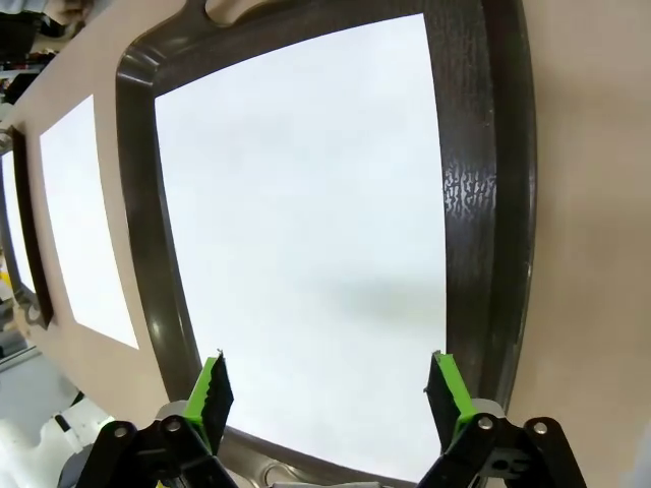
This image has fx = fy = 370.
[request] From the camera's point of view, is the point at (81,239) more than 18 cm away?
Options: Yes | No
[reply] Yes
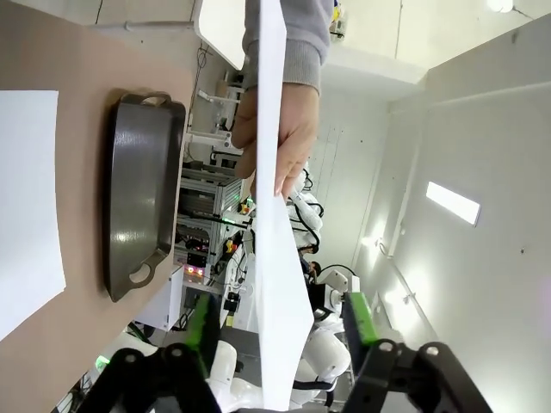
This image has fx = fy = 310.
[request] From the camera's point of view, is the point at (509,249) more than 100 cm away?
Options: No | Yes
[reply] Yes
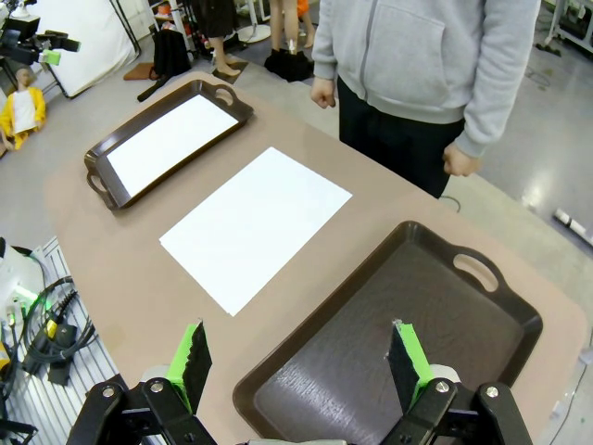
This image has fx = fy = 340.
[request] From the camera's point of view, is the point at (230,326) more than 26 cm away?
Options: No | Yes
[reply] Yes
